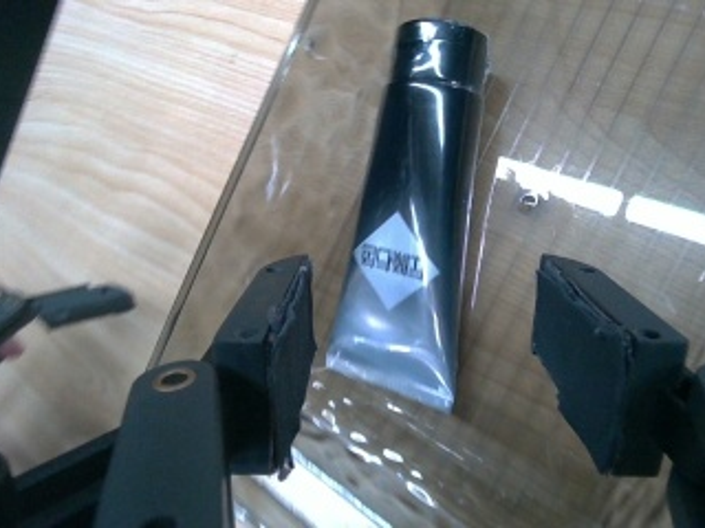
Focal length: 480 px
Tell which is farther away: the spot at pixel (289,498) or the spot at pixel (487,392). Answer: spot at pixel (289,498)
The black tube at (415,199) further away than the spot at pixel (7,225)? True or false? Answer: false
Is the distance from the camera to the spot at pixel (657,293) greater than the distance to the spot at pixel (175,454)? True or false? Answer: true
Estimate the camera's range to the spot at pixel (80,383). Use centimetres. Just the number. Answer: 30.6
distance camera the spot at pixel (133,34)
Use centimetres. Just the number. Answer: 30.8
